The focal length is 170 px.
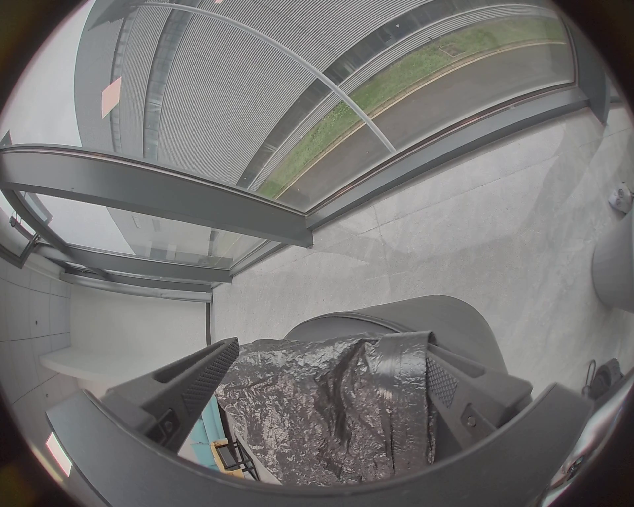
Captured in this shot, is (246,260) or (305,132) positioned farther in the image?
(246,260)

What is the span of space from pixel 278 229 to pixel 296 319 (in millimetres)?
457

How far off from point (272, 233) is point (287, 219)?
0.098 metres

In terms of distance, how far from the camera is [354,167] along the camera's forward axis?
1.808ft

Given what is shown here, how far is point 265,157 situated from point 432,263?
1.925 ft

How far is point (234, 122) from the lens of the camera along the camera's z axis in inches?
13.16

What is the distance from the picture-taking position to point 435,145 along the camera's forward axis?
0.410 meters

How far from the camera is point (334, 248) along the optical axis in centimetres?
71.6

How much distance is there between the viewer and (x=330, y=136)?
16.75 inches

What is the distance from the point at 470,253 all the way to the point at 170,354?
124.54 inches

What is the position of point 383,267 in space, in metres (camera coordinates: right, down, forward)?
(0.227, 0.043, 0.552)

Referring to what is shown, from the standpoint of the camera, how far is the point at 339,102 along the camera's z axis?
1.079ft

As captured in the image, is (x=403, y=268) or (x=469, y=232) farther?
(x=403, y=268)

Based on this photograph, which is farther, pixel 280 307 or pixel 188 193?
pixel 280 307

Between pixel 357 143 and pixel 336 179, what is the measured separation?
163mm

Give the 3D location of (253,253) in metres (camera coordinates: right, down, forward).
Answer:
(-0.438, -0.006, 1.159)

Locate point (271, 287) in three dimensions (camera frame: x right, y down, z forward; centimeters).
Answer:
(-27.7, 20.4, 103.3)

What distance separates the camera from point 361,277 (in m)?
0.610

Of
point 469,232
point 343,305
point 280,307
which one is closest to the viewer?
point 469,232

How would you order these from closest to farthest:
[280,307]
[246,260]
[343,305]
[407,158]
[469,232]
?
[469,232] < [407,158] < [343,305] < [280,307] < [246,260]

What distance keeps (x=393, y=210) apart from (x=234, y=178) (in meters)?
0.548

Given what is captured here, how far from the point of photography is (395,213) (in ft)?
1.772

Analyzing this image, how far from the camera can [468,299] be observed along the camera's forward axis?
0.355 metres
